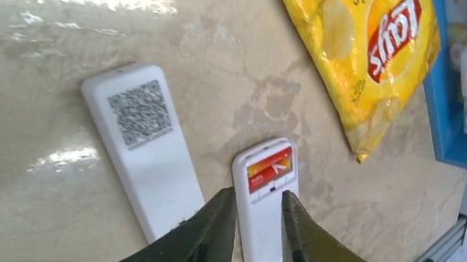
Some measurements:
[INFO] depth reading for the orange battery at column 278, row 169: 26.5 cm.
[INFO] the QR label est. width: 2.5 cm.
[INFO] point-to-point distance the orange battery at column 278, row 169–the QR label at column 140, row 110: 12.2 cm.
